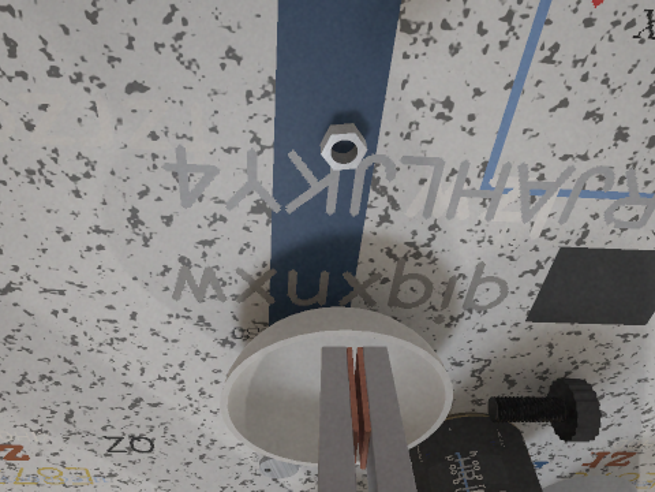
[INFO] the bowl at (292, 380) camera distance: 24.8 cm.
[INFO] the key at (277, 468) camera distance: 30.0 cm.
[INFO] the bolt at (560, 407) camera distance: 25.0 cm.
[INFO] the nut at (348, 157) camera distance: 17.5 cm.
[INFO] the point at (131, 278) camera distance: 20.9 cm.
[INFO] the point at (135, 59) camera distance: 15.5 cm.
